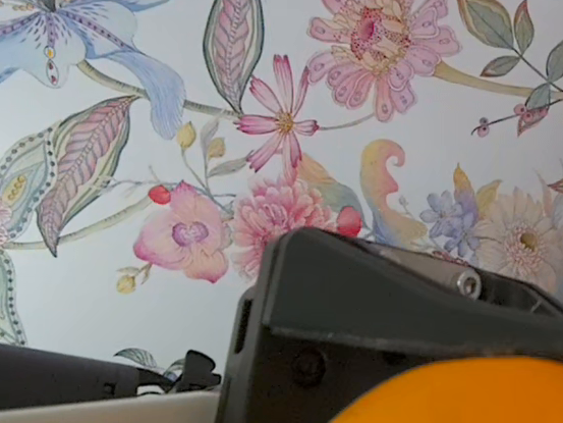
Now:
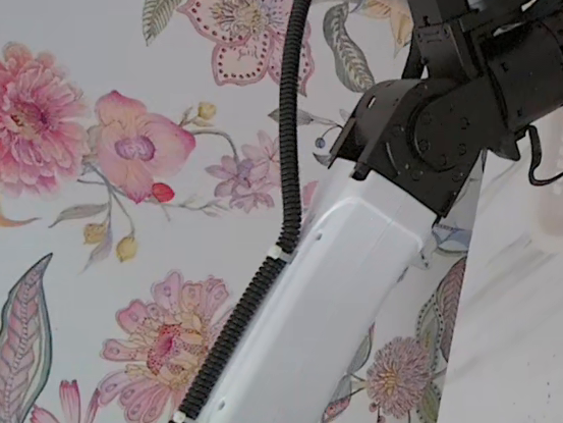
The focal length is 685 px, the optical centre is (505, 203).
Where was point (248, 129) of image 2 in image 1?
out of view
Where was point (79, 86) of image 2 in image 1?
out of view
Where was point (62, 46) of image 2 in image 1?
out of view
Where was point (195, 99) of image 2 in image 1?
out of view
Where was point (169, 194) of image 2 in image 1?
out of view
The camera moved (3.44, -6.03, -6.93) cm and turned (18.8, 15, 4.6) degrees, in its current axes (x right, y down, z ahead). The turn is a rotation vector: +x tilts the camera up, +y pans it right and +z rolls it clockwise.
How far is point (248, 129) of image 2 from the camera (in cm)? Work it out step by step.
Match in image 1: out of view, so can't triangulate
Depth by eye ≈ 76.4 cm
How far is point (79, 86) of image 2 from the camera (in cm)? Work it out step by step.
Match in image 1: out of view, so can't triangulate
Depth by eye ≈ 67.5 cm
